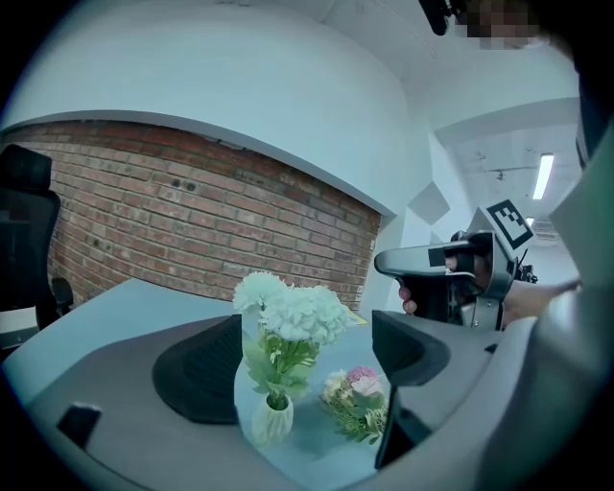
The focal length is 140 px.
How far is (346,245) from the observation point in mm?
832

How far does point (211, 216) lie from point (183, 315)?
0.393 metres

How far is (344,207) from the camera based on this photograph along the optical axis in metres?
0.807

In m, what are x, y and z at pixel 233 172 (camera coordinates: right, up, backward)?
(-0.329, 0.312, -0.552)

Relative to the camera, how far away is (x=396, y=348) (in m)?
0.076

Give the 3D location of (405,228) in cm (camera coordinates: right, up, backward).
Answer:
(57.5, 8.9, -77.2)

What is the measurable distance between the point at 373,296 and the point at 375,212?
1.821 ft

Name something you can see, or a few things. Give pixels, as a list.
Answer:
- white flowers [288, 312]
- small white ribbed vase [271, 419]

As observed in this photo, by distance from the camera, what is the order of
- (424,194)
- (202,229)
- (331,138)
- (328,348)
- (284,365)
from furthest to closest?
1. (424,194)
2. (331,138)
3. (202,229)
4. (328,348)
5. (284,365)

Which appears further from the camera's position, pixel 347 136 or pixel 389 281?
pixel 389 281

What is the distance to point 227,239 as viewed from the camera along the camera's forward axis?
56.7cm

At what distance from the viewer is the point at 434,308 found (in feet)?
0.448

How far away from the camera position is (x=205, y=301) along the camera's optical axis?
50.4 centimetres

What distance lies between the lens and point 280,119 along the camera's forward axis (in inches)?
18.95

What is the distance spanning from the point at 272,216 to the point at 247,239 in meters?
0.155

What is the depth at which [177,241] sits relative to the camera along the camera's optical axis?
1.556ft

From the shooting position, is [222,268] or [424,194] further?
[424,194]

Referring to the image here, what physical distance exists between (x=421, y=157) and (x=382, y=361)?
109.5 cm
